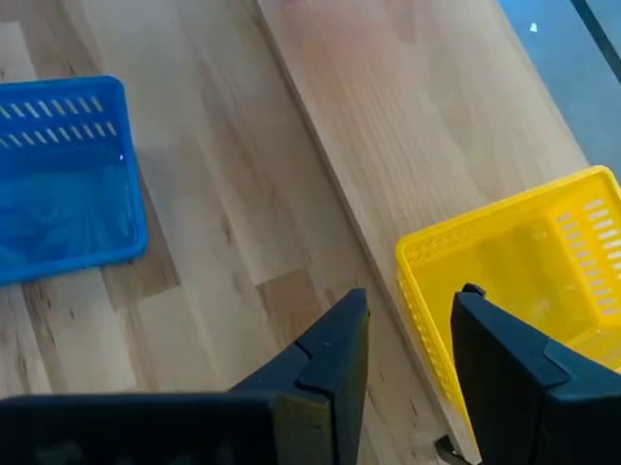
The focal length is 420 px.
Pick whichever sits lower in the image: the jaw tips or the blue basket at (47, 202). the jaw tips
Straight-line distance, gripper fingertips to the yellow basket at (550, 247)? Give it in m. 0.230 m
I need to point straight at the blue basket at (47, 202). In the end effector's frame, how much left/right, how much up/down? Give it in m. 0.225 m left and 0.021 m down
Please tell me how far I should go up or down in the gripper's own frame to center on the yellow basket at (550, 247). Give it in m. 0.061 m down
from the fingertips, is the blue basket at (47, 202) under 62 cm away yes
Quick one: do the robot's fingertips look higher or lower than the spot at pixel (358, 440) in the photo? higher
